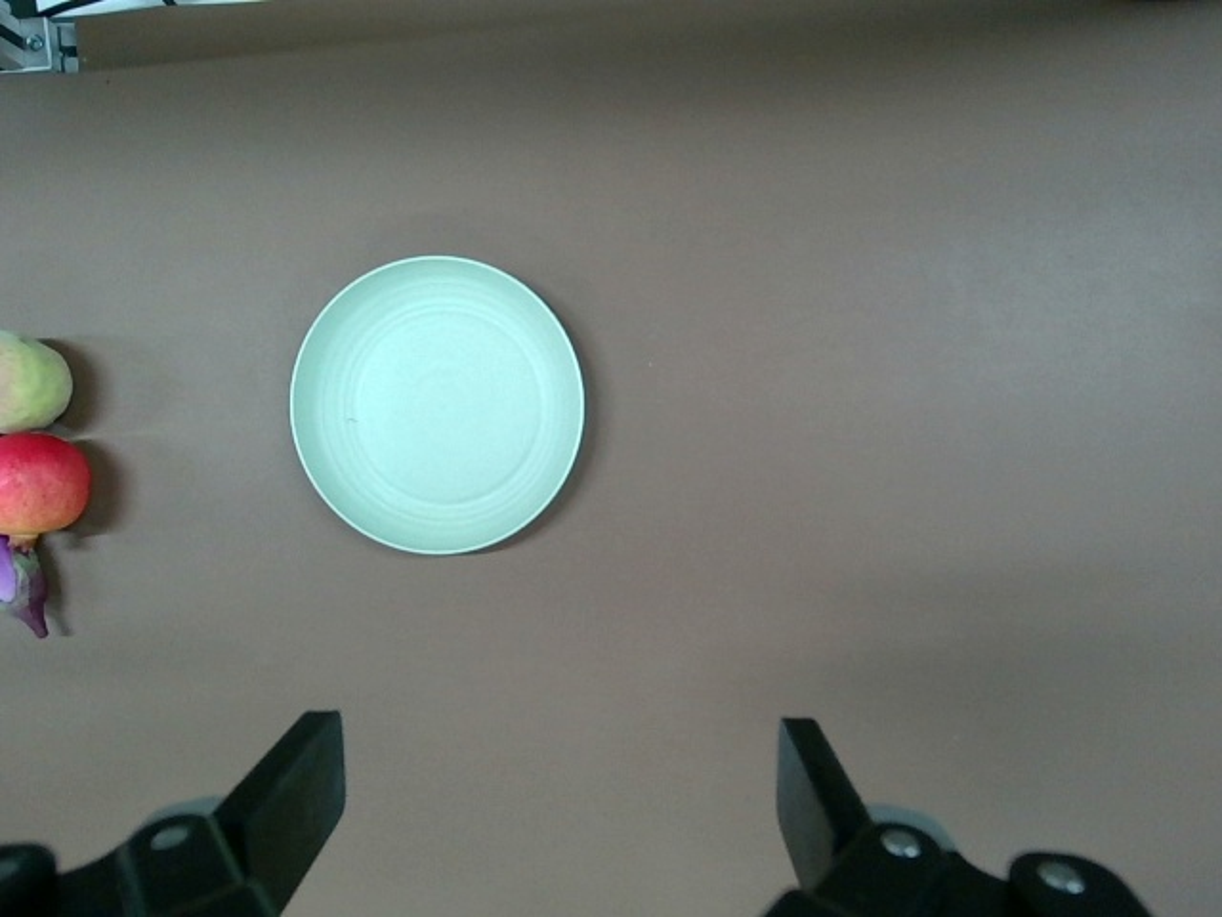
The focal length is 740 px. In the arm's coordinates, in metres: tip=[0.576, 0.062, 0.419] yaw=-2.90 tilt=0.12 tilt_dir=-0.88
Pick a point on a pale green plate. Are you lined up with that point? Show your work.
Pale green plate: at (440, 400)
Spot straight below the gripper: (625, 531)
Offset right in the picture ≈ -0.143 m
Offset up in the picture ≈ 0.104 m
Picture right, in the arm's axes = (cos(yaw), sin(yaw)) = (cos(-2.90), sin(-2.90)) = (-0.971, -0.239)
Picture up, in the arm's axes = (-sin(yaw), cos(yaw)) = (0.239, -0.971)
Move = offset right × picture right + offset up × picture up = -0.143 × (-0.971, -0.239) + 0.104 × (0.239, -0.971) = (0.164, -0.067) m
Target = tip + move = (0.576, 0.062) + (0.164, -0.067) = (0.740, -0.005) m
Distance to move = √(0.164² + (-0.067)²) = 0.177 m
Lined up (within 0.02 m)? 0.177 ≥ 0.02, so no
